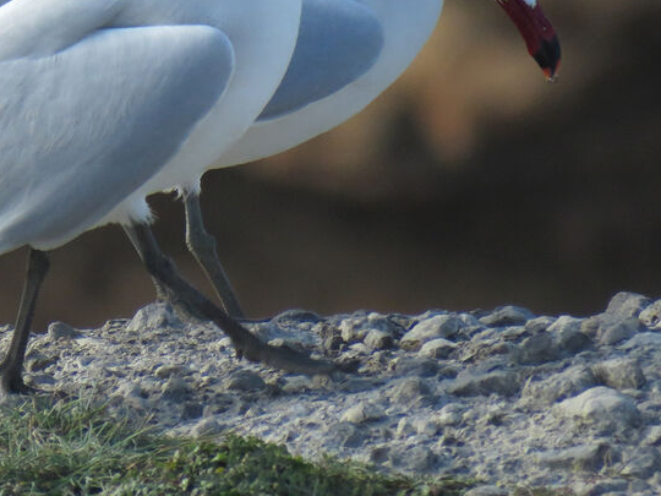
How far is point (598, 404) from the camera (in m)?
10.340
